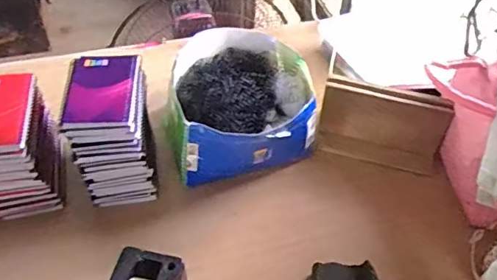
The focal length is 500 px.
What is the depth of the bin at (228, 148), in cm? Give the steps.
Endpoints: (236, 28), (236, 177)
Real span ~ 24.6 cm
Apparent span = 177 - 28 = 149 px
Distance from the camera = focal length * real span / apparent span = 500 * 24.6 / 149 = 82.6 cm
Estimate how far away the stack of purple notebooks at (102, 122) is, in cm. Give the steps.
Endpoints: (96, 55), (117, 206)
Real span ~ 21.8 cm
Apparent span = sqrt((117 - 96)**2 + (206 - 55)**2) = 152 px
Distance from the camera = focal length * real span / apparent span = 500 * 21.8 / 152 = 71.7 cm
